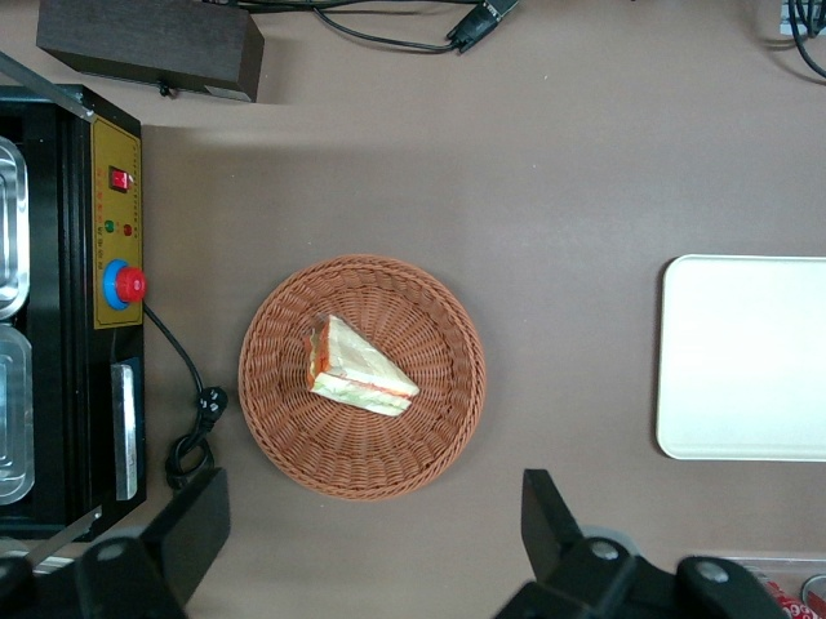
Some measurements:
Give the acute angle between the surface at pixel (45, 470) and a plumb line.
Approx. 83 degrees.
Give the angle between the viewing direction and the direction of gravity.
Approx. 2 degrees.
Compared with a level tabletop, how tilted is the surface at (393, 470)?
Approx. 48 degrees.
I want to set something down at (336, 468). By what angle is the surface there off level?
Approx. 46 degrees.
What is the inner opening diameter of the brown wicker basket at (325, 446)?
Approx. 27.5 cm.
